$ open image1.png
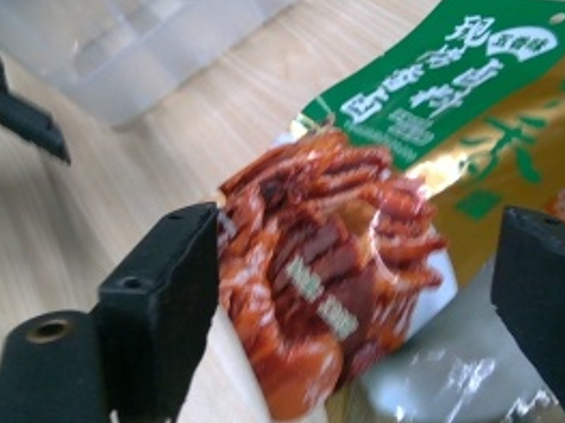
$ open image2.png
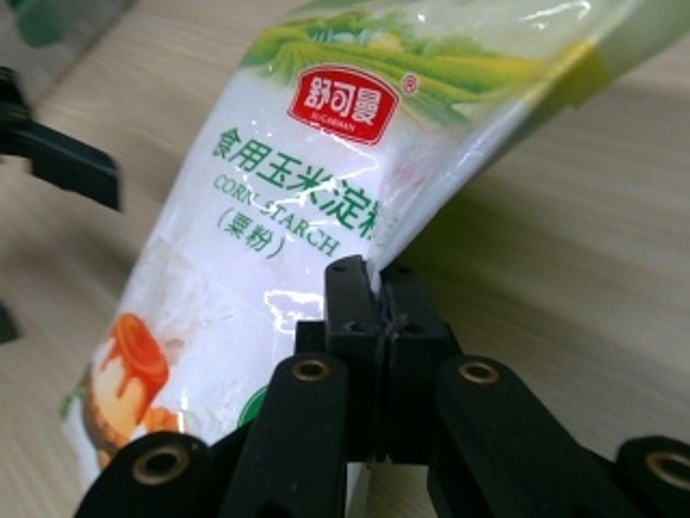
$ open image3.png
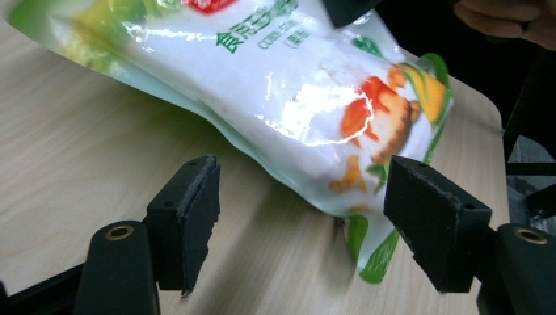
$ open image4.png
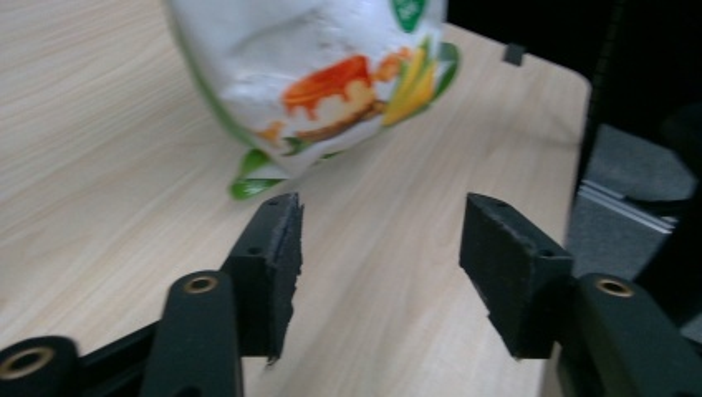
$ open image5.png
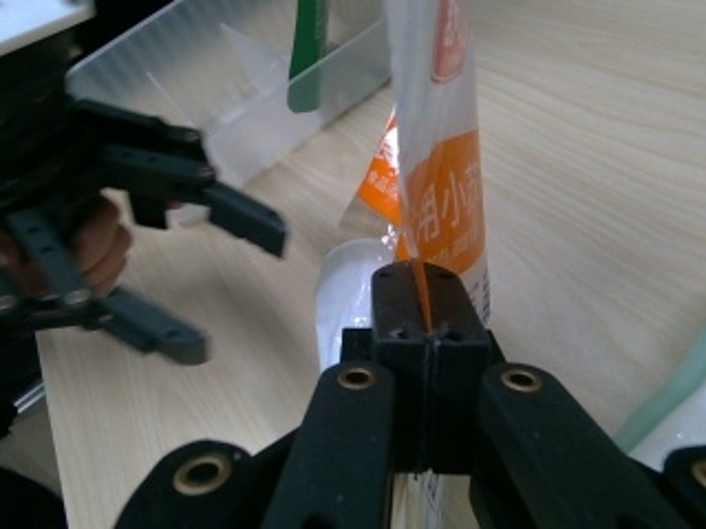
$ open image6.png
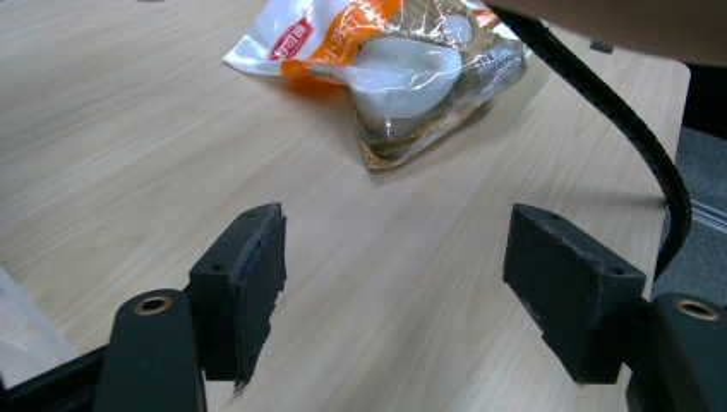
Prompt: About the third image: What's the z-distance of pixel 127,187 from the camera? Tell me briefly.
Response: Somewhere near 142 millimetres.

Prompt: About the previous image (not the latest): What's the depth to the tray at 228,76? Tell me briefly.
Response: About 437 millimetres from the camera.

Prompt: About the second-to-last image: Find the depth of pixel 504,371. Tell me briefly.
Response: Estimated at 72 millimetres.

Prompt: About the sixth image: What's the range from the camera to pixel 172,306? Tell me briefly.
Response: Estimated at 65 millimetres.

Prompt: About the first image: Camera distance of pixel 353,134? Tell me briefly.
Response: Around 236 millimetres.

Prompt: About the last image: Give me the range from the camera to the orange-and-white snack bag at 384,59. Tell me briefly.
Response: The depth is 262 millimetres.

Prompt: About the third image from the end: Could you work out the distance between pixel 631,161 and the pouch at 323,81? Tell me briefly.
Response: About 1613 millimetres, straight-line.

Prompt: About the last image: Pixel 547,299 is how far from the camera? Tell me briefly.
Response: Its depth is about 85 millimetres.

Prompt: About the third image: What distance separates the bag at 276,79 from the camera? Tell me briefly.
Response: Depth: 130 millimetres.

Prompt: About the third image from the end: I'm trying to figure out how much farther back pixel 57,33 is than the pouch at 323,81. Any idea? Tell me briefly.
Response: Pixel 57,33 is farther by 140 millimetres.

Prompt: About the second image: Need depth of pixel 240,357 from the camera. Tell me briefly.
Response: Looks like 102 millimetres.

